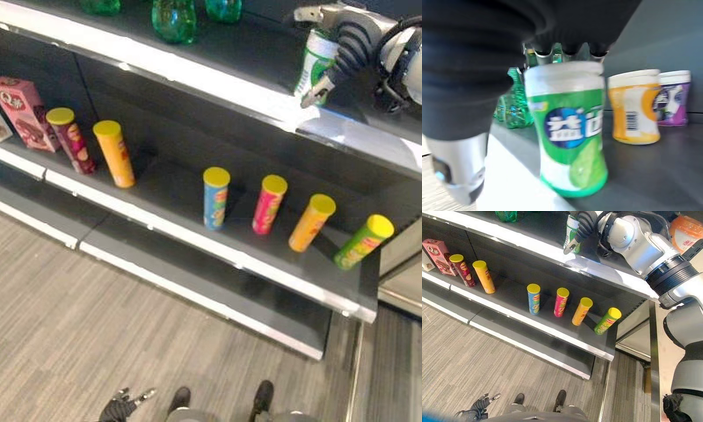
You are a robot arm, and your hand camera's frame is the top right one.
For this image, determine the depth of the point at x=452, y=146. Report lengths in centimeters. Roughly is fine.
The point at x=452, y=146 sits about 6 centimeters away.

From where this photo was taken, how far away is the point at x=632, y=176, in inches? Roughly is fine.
About 5 inches.

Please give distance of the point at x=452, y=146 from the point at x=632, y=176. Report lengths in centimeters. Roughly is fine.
Straight line: 13 centimeters.

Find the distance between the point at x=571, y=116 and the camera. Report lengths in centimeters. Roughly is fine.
It's 9 centimeters away.

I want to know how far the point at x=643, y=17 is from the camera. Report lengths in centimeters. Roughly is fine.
Its depth is about 28 centimeters.

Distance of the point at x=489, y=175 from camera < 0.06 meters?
No.

